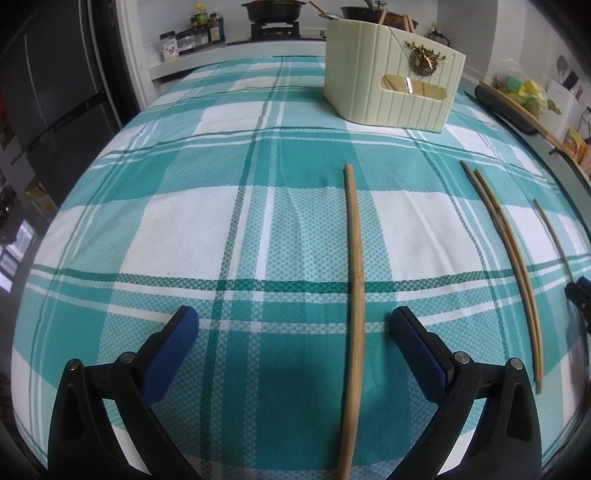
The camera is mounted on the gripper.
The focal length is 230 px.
which one closer to camera, the point at x=109, y=171 or the point at x=356, y=407?
Answer: the point at x=356, y=407
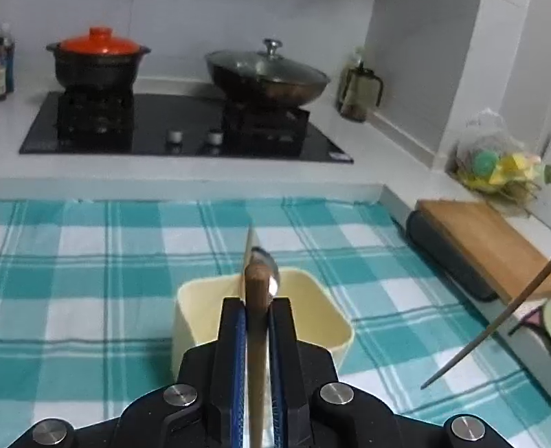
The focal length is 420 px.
which one closer to camera, the point at x=191, y=81 or the point at x=17, y=291?
Answer: the point at x=17, y=291
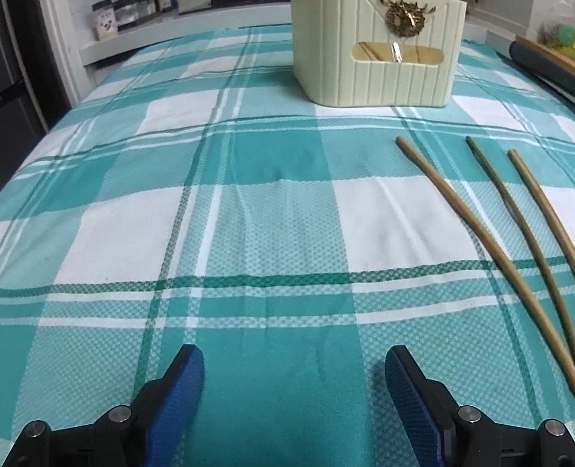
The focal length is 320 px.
which one closer to camera, the point at x=138, y=340 or the point at x=98, y=126?
Answer: the point at x=138, y=340
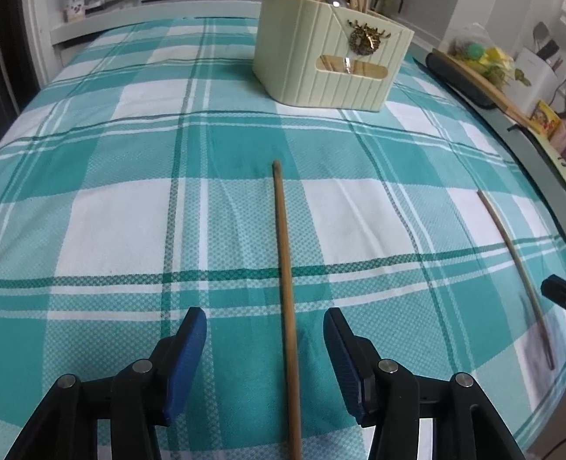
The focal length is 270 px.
which one closer to camera, the point at x=92, y=212 or the point at x=287, y=357?
Answer: the point at x=287, y=357
